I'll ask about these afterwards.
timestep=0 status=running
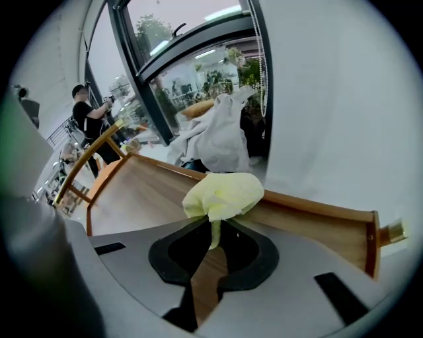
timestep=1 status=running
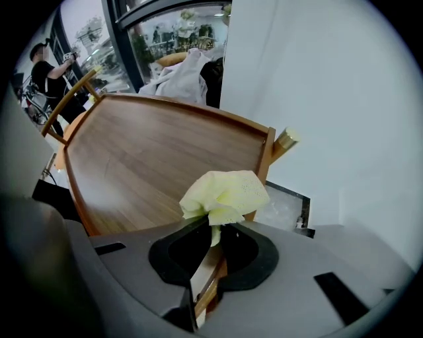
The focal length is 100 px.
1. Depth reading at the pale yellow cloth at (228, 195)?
The camera sees the pale yellow cloth at (228, 195) at a depth of 10.1 centimeters.
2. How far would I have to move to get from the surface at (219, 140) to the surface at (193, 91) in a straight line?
The distance from the surface at (219, 140) to the surface at (193, 91) is 30.3 centimeters.
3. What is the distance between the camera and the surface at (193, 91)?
From where the picture was taken, the surface at (193, 91) is about 31.2 centimeters away.
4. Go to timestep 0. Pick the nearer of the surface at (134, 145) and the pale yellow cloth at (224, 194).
The surface at (134, 145) and the pale yellow cloth at (224, 194) differ in depth, and the closer of them is the pale yellow cloth at (224, 194).
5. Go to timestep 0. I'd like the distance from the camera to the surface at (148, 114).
The distance between the lens and the surface at (148, 114) is 69.8 centimeters.
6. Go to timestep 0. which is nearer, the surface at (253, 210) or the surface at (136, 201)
Between the surface at (253, 210) and the surface at (136, 201), the one closer to the camera is the surface at (253, 210).
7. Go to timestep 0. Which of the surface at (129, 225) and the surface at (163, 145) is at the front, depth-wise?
Of the surface at (163, 145) and the surface at (129, 225), the one nearer the lens is the surface at (129, 225).
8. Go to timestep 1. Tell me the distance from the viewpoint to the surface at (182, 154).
Measured from the camera, the surface at (182, 154) is 14.4 centimeters away.
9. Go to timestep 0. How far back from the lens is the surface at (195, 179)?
The surface at (195, 179) appears at a camera distance of 15.4 centimeters.
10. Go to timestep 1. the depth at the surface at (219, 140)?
The scene depth at the surface at (219, 140) is 15.0 centimeters.
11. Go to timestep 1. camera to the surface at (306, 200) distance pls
The surface at (306, 200) lies at roughly 81.0 centimeters from the camera.
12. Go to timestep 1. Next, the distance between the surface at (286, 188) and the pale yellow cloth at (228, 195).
Between the surface at (286, 188) and the pale yellow cloth at (228, 195), the distance is 89.9 centimeters.
